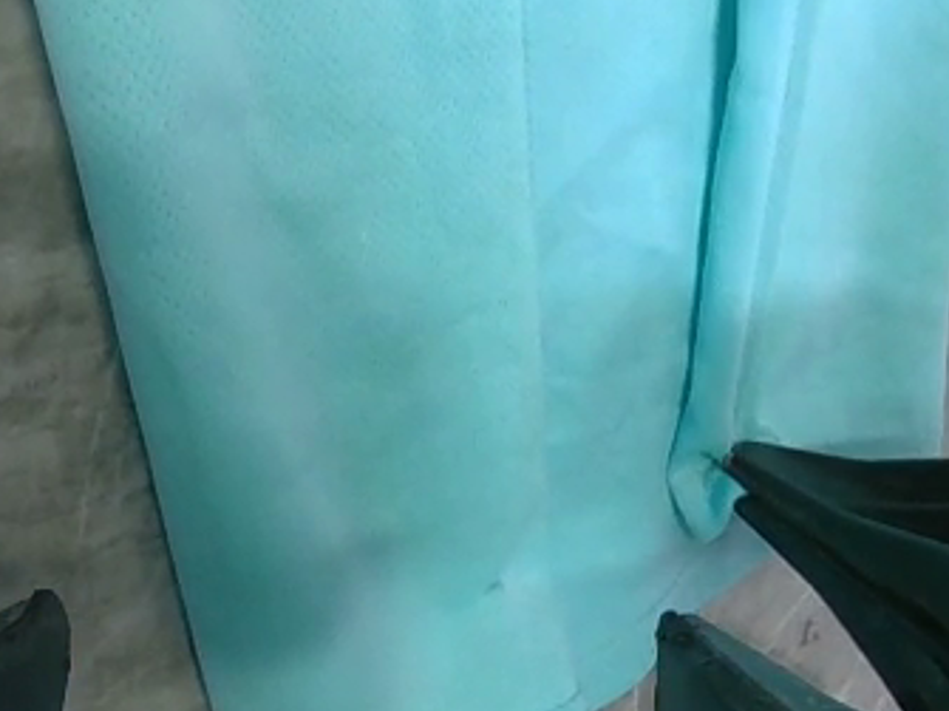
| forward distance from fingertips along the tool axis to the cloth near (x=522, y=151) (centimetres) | 9.9 |
